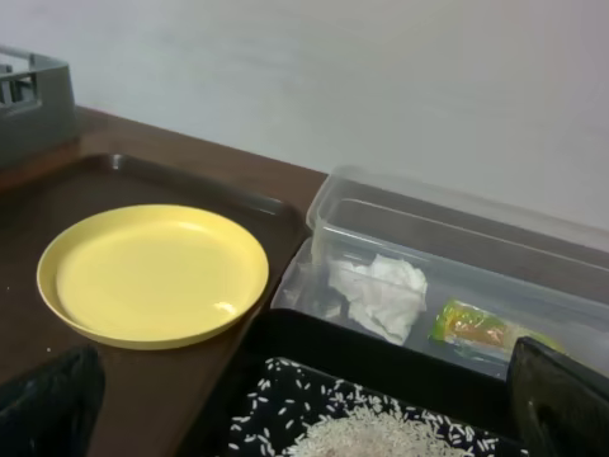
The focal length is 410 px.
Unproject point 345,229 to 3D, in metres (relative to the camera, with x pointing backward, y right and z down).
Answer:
(-0.405, 0.040, 0.001)

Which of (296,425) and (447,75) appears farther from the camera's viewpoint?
(447,75)

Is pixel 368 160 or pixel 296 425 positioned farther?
pixel 368 160

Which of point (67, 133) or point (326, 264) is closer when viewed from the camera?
point (326, 264)

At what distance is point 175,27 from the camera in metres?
0.600

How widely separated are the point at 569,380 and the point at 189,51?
650mm

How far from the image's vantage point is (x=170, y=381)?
27.5cm

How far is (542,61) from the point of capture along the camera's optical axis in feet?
1.623

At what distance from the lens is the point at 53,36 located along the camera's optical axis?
26.07 inches

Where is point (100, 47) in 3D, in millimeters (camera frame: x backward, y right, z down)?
(-648, -327, -290)

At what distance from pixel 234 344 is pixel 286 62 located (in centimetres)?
43.2

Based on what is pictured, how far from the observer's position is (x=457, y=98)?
0.538 m

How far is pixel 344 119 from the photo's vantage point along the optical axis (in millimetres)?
591

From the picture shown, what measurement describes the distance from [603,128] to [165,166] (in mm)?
547

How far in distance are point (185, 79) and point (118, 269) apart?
0.383m

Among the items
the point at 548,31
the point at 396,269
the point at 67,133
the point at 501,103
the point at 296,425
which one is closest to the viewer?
the point at 296,425

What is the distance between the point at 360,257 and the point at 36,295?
0.278m

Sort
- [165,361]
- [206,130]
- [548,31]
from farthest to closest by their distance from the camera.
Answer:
[206,130] > [548,31] > [165,361]

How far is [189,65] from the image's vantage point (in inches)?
24.42

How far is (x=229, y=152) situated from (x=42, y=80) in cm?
26.0

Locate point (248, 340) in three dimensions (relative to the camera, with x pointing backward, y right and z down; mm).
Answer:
(-294, -40, 80)

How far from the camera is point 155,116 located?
0.674 meters

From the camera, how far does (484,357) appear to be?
326 millimetres
